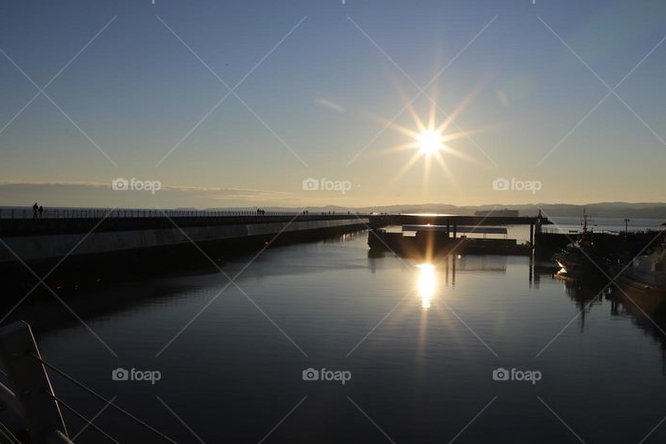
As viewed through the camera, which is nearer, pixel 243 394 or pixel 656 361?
pixel 243 394

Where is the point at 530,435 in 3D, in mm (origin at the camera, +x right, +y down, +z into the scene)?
(5406, 5874, 19645)

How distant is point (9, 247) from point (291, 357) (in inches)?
1040

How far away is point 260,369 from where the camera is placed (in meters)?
26.6

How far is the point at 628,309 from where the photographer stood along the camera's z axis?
48551mm

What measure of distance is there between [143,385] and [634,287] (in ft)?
147

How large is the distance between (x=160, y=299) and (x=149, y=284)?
8120mm

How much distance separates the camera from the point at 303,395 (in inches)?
911

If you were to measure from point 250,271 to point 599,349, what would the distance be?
4066 cm

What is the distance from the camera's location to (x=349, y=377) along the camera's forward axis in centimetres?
2566

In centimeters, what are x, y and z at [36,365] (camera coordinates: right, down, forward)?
(-122, 59, 288)

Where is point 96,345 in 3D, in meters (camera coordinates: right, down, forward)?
(-10.10, 5.28, 29.79)

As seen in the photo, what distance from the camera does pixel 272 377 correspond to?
25312 millimetres

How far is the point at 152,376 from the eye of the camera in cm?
2483

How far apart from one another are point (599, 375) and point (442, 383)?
23.1 ft

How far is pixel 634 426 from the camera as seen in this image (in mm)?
20971

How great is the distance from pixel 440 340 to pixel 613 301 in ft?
78.5

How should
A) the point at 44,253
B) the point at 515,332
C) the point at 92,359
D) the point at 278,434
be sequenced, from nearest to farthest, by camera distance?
1. the point at 278,434
2. the point at 92,359
3. the point at 515,332
4. the point at 44,253

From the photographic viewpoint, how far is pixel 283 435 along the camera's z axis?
19106 mm

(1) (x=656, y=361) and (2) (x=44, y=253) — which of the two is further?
(2) (x=44, y=253)

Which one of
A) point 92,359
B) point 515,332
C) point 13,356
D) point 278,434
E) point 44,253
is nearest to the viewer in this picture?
point 13,356

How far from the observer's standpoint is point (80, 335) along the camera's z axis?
31680 millimetres

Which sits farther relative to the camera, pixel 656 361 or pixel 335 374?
pixel 656 361
